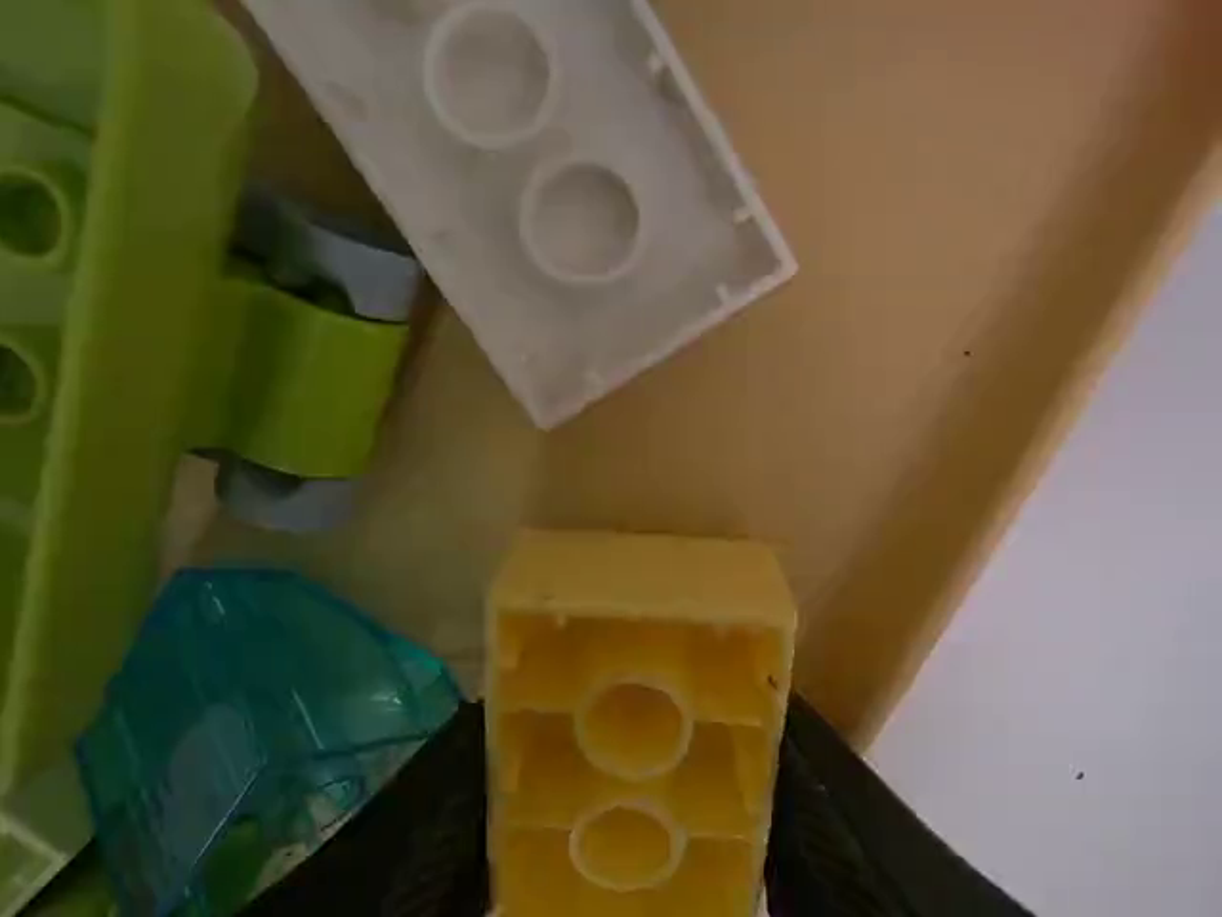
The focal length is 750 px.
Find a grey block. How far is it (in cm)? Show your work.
Pixel: (516, 182)
Edge pixels: (395, 221), (668, 35)
Size in pixels = sqrt((668 - 395)^2 + (221 - 35)^2) = 330 px
True size ≈ 3.2 cm
Distance from the camera = focal length * true size / size in pixels = 750 * 3.2 / 330 = 7.3 cm
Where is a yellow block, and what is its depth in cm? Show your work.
Pixel: (642, 669)
Edge pixels: (487, 724), (783, 724)
Size in pixels = 783 - 487 = 296 px
True size ≈ 3.1 cm
Distance from the camera = focal length * true size / size in pixels = 750 * 3.1 / 296 = 7.9 cm
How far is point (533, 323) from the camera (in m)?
0.08
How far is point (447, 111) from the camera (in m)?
0.07
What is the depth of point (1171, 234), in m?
0.08
